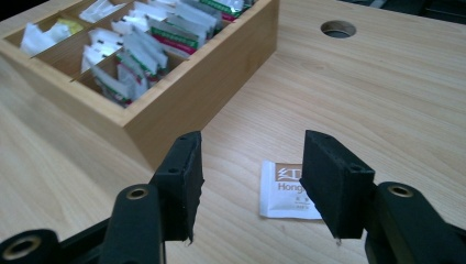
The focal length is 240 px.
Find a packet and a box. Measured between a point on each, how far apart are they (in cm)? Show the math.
Packet: at (287, 202), depth ≈ 19.4 cm
Box: at (178, 106), depth ≈ 20.4 cm
Difference across the image ≈ 12.0 cm
Depth difference = 20.4 - 19.4 = 1.0 cm
Straight-line distance = sqrt(difference across the image^2 + depth difference^2) = sqrt(12.0^2 + 1.0^2) = 12.0 cm
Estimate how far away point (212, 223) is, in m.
0.192
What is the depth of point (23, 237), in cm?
5.4
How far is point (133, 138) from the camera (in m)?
0.176
